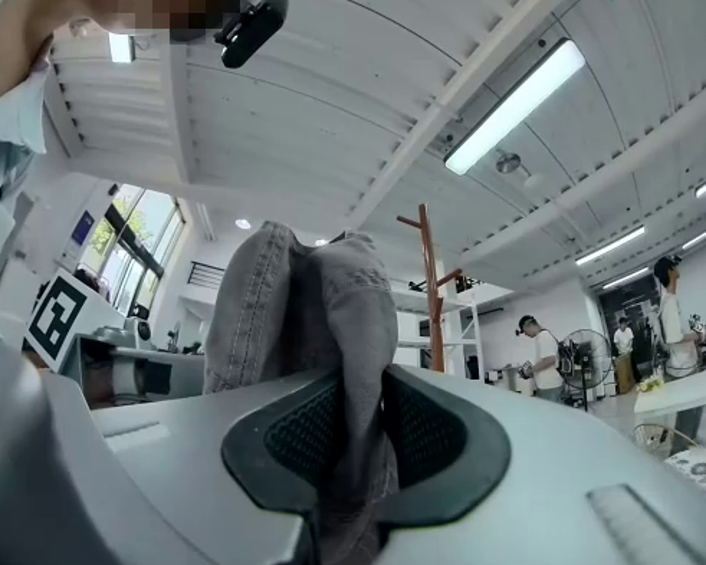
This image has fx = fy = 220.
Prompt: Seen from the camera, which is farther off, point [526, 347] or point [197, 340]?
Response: point [197, 340]

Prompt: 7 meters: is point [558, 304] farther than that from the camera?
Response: no

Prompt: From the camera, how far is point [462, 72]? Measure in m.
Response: 0.95

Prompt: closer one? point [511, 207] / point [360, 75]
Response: point [360, 75]

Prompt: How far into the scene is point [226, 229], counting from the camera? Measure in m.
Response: 7.32

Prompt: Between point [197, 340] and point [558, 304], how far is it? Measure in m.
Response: 12.11

